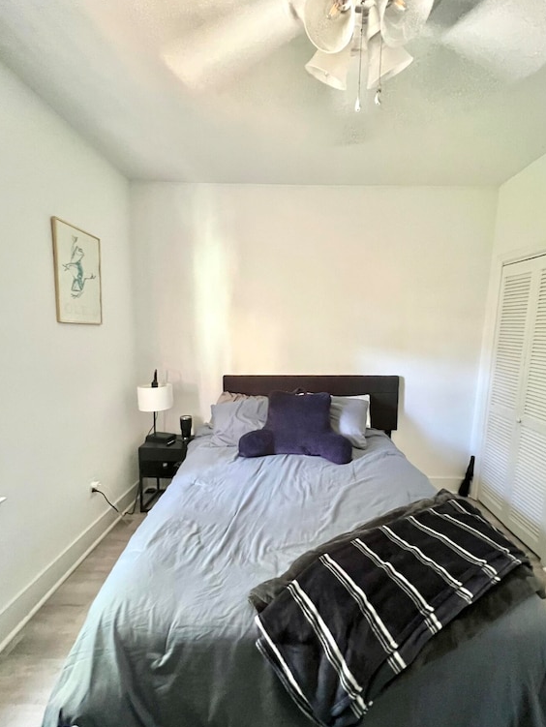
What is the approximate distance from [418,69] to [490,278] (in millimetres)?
1826

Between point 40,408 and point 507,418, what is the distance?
308 centimetres

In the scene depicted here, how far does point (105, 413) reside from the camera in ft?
7.85

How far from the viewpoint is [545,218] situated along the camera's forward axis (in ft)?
6.83

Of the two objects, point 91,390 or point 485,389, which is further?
point 485,389

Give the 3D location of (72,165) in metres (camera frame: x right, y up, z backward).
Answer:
(-1.19, 1.18, -2.03)

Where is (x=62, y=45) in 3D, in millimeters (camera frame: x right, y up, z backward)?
(-855, 1299, -1405)

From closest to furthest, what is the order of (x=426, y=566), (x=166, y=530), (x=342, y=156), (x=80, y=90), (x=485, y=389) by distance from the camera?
(x=426, y=566) → (x=166, y=530) → (x=80, y=90) → (x=342, y=156) → (x=485, y=389)

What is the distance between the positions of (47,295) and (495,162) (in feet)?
9.72

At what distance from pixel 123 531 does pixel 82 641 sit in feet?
5.13

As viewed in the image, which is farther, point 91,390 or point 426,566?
point 91,390

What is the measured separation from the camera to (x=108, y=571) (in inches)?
77.7

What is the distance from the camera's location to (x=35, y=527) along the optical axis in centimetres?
173

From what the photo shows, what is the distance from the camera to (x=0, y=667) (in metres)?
1.40

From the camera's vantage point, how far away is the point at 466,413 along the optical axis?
2.81m

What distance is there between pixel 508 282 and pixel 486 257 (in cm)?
33

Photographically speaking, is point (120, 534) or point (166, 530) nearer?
point (166, 530)

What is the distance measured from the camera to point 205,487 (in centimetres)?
171

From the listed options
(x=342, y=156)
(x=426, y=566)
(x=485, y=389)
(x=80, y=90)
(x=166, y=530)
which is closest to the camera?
(x=426, y=566)

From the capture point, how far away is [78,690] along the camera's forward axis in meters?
0.91

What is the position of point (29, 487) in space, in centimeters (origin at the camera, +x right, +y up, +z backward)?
(-124, -64, -170)

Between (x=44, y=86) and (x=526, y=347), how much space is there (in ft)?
10.5

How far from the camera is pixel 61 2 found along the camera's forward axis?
122cm
